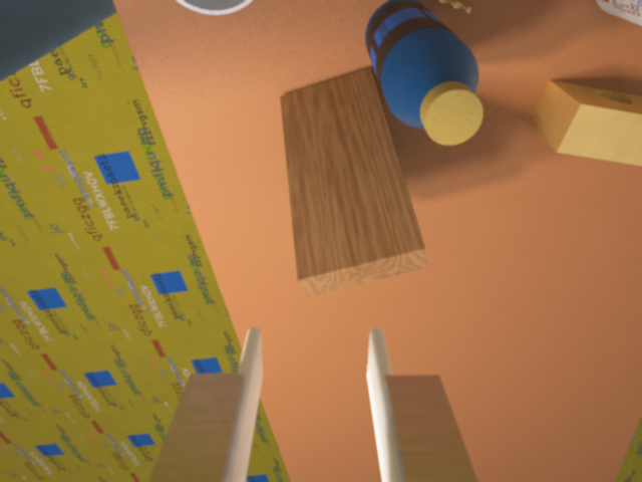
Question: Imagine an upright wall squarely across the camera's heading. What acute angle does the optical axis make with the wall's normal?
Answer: 54 deg.

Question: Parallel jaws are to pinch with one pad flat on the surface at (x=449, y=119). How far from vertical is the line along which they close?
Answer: 0 deg.

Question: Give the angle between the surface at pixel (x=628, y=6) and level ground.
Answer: 90 deg.

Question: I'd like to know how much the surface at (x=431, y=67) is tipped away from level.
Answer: 67 deg.

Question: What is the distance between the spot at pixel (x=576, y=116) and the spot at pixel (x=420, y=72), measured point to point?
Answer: 7.2 inches.

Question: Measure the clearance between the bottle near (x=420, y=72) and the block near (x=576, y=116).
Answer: 4.4 inches.

